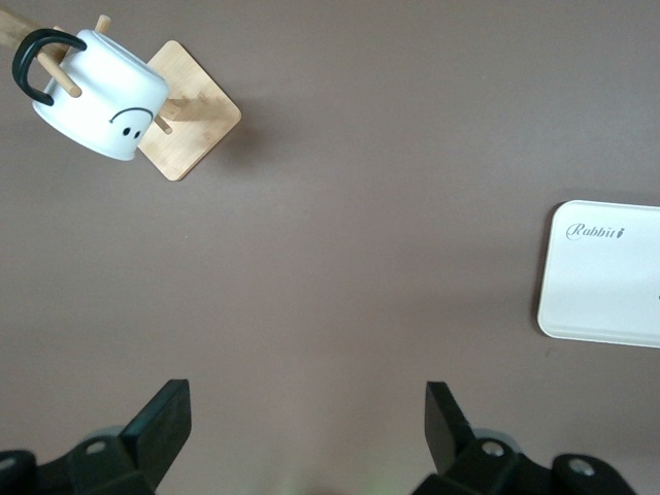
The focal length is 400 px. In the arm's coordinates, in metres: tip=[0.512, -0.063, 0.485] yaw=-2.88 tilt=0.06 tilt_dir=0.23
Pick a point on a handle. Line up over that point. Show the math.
Handle: pixel (37, 38)
Going straight down, the gripper lands at: (344, 263)
Gap right in the picture ≈ -0.235 m
Gap up in the picture ≈ 0.225 m
Picture right, in the arm's axes = (cos(yaw), sin(yaw)) = (cos(-2.88), sin(-2.88)) = (-0.966, -0.259)
Picture up, in the arm's axes = (-sin(yaw), cos(yaw)) = (0.259, -0.966)
Move = gap right × picture right + gap up × picture up = -0.235 × (-0.966, -0.259) + 0.225 × (0.259, -0.966) = (0.285, -0.156) m
Target = tip + move = (0.512, -0.063) + (0.285, -0.156) = (0.797, -0.219) m
Distance to move = √(0.285² + (-0.156)²) = 0.325 m
Lined up already (within 0.02 m)? 0.325 ≥ 0.02, so no
